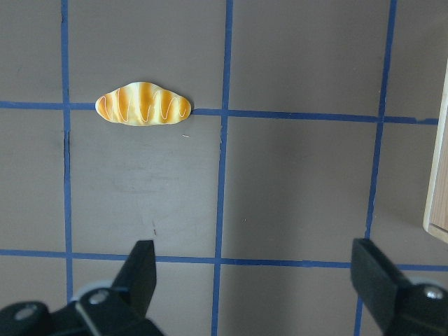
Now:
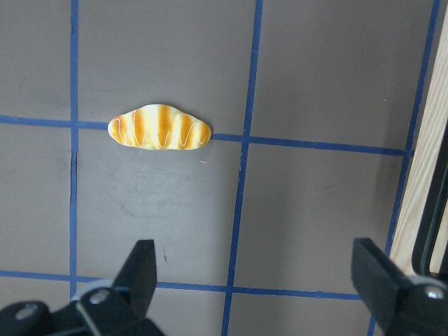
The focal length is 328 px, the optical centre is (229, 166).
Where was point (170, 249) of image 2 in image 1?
[159, 222]
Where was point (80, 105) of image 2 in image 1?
[70, 88]
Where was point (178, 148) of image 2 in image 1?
[160, 122]
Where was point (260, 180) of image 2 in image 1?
[240, 151]
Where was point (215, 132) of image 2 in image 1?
[195, 107]
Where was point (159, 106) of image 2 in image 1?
[140, 83]
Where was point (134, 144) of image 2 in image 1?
[119, 120]
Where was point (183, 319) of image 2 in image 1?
[175, 293]
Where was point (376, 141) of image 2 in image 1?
[350, 109]
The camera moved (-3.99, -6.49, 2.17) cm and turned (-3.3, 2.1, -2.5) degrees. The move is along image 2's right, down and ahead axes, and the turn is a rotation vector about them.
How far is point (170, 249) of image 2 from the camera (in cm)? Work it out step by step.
Match in image 1: (159, 222)
Lens distortion: small
With the camera's turn undone = (159, 222) rotated by (3.3, -2.1, 2.5) degrees = (145, 200)
Shift in y = 200 - 249 = -49 px
Pixels from centre = 200 - 166 = 34 px
Depth = (focal length * move down - pixels from centre * move ahead) / shift = (328 * (-6.49) - 34 * 2.17) / (-49) = (-2128.72 - 73.78) / (-49) = -2202.5 / (-49) = 44.9 cm
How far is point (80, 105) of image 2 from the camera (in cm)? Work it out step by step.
Match in image 1: (70, 88)
Lens distortion: small
With the camera's turn undone = (70, 88) rotated by (3.3, -2.1, 2.5) degrees = (56, 59)
Shift in y = 59 - 105 = -46 px
Pixels from centre = 59 - 166 = -107 px
Depth = (focal length * move down - pixels from centre * move ahead) / shift = (328 * (-6.49) - (-107) * 2.17) / (-46) = (-2128.72 - (-232.19)) / (-46) = -1896.53 / (-46) = 41.2 cm
